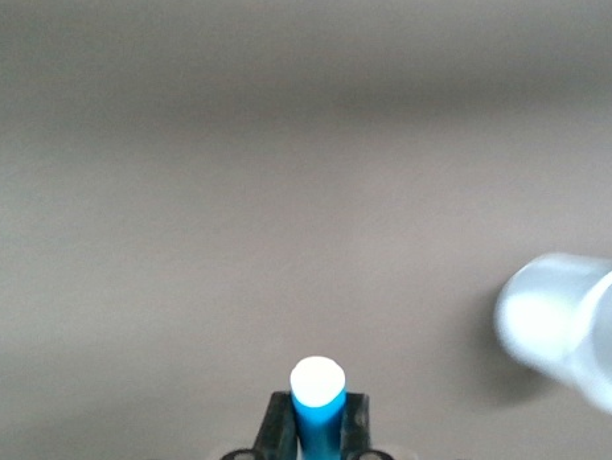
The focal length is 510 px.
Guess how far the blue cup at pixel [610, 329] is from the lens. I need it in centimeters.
About 35.4 centimeters.
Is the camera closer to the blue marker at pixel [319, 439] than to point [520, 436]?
Yes.
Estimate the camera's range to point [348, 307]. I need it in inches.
About 13.8 inches.
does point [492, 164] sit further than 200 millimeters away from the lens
Yes.
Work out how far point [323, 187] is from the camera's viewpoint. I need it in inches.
About 13.7 inches.
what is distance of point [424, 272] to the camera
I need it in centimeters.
About 36.0 centimeters.
